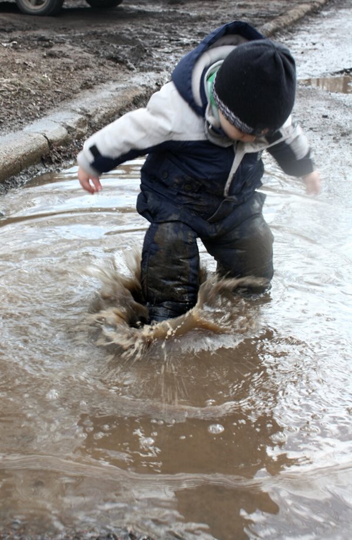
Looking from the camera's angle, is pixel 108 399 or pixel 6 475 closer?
pixel 6 475

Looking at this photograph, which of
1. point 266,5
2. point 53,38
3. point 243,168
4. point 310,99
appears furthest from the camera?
point 266,5

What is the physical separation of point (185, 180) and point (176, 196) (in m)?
0.08

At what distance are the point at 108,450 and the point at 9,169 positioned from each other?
99.0 inches

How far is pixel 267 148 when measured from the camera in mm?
2611

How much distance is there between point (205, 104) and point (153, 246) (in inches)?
23.3

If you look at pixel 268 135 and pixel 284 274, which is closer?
pixel 268 135

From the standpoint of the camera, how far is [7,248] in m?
3.09

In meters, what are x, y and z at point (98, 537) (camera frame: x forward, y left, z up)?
(1.50, 0.19, -0.64)

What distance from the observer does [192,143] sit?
2324 mm

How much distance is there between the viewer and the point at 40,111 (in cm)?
469

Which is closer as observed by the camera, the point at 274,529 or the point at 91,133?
the point at 274,529

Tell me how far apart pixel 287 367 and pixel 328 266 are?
2.87 feet

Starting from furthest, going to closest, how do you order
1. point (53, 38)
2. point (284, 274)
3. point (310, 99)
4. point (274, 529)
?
point (53, 38) > point (310, 99) > point (284, 274) > point (274, 529)

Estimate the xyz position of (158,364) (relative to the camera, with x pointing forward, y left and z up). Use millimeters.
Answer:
(2305, 65, -346)

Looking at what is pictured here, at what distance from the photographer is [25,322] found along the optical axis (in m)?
2.50

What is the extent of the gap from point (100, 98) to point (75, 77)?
748mm

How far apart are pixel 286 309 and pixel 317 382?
1.82ft

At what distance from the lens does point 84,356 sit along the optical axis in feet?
7.55

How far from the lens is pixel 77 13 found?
34.9 feet

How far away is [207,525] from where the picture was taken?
1.57 m

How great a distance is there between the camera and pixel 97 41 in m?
7.75

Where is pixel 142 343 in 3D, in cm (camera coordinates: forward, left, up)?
(240, 13, -28)
